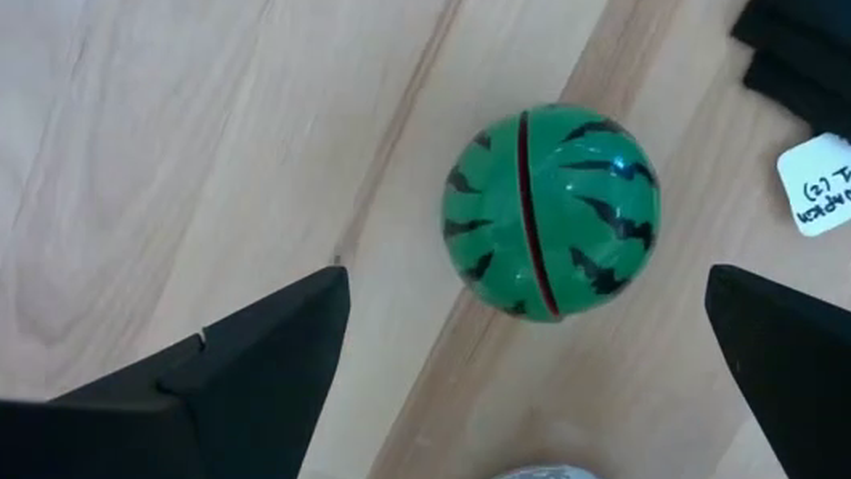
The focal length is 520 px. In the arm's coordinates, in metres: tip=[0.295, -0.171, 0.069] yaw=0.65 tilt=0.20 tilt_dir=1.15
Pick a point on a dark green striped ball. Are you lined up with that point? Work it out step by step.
Dark green striped ball: pixel (549, 214)
Going straight down, the gripper lands at: (516, 266)
Error right in the picture ~ 0.007 m
Error up in the picture ~ 0.012 m
Picture right, in the arm's axes = (cos(yaw), sin(yaw)) = (cos(0.65), sin(0.65)) = (0.796, 0.605)
Picture up, in the arm's axes = (-sin(yaw), cos(yaw)) = (-0.605, 0.796)
Move = error right * picture right + error up * picture up = 0.007 * (0.796, 0.605) + 0.012 * (-0.605, 0.796) = (-0.002, 0.014) m
Goal = tip + move = (0.295, -0.171) + (-0.002, 0.014) = (0.293, -0.157) m
Length of the move = sqrt((-0.002)**2 + 0.014**2) = 0.014 m
Lined up (within 0.02 m)? 0.014 < 0.02, so yes
